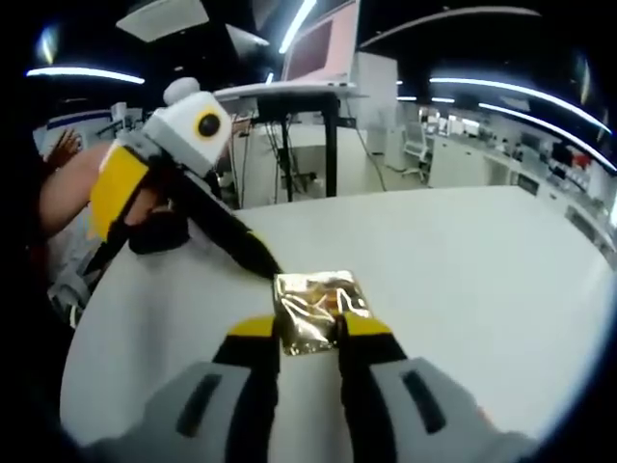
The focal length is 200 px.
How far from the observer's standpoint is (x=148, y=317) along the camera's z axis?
116 mm

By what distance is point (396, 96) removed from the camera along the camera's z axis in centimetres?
359.4

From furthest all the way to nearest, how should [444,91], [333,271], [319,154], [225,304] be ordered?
[444,91], [319,154], [333,271], [225,304]

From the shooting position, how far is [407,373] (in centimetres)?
5.3

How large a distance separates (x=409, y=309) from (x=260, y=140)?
1.605 meters

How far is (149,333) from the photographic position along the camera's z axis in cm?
10.4

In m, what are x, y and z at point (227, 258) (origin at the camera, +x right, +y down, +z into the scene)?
(-0.079, 0.028, 0.185)

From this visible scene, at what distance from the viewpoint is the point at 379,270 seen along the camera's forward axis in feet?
0.538

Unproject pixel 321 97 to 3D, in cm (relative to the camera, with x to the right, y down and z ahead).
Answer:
(3.5, -33.2, 43.1)

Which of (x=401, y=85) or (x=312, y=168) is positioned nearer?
(x=312, y=168)

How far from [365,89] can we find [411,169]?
2.198m

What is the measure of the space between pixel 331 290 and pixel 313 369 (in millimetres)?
61

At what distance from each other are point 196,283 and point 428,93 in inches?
221.35

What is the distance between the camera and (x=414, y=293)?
13.8 cm

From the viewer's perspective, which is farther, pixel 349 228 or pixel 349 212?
pixel 349 212

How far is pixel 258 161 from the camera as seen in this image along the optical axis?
5.036 feet

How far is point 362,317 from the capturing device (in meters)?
0.106
